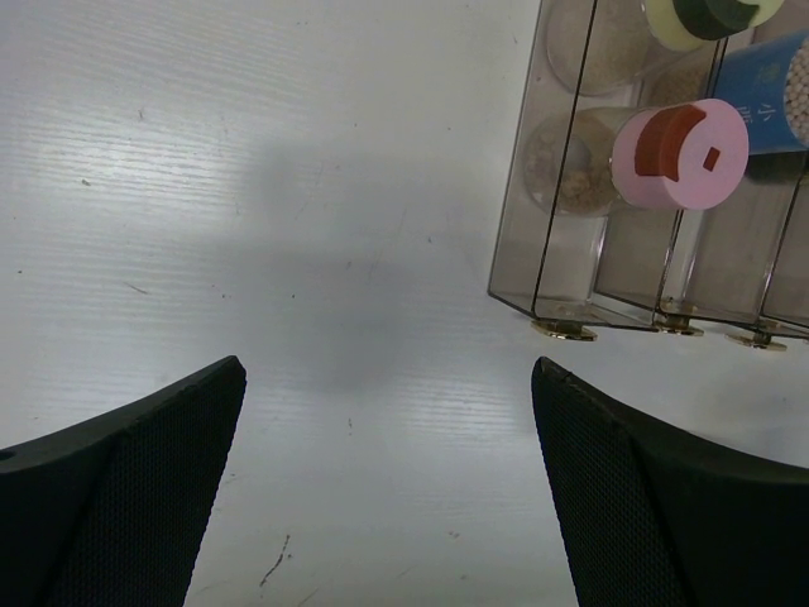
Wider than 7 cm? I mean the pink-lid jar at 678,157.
no
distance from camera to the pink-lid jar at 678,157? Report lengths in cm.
about 21.0 cm
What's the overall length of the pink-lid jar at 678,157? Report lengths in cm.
about 11.6 cm
